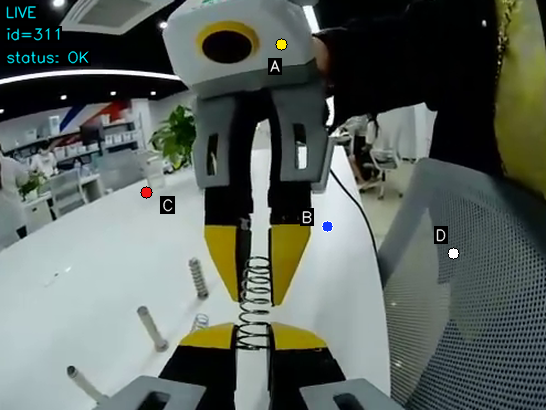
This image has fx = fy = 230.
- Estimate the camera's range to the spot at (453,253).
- 19.7cm
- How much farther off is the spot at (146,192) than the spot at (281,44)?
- 84.4cm
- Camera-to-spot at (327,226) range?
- 45.8cm
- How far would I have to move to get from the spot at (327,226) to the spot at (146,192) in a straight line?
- 83.4cm
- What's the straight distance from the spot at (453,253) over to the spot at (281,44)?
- 25.6cm
